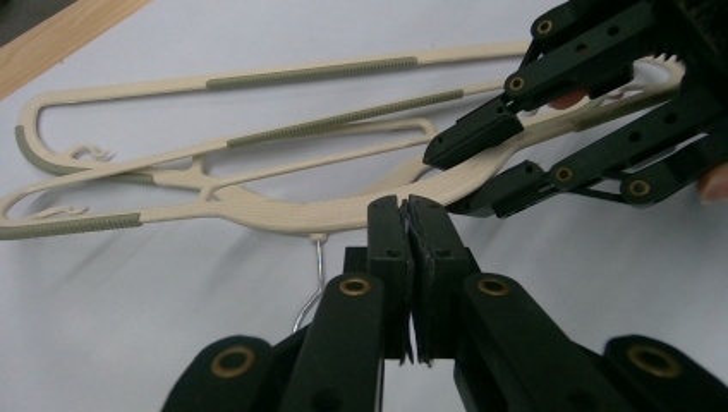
farther from camera: the spot at pixel 265,64 or the chrome hook near 320,261?
The spot at pixel 265,64.
What is the distance between the camera and the spot at pixel 442,158? Use inches.
6.5 in.
Guess how far the spot at pixel 387,275 is from the lens. Use inches.
3.1 in.
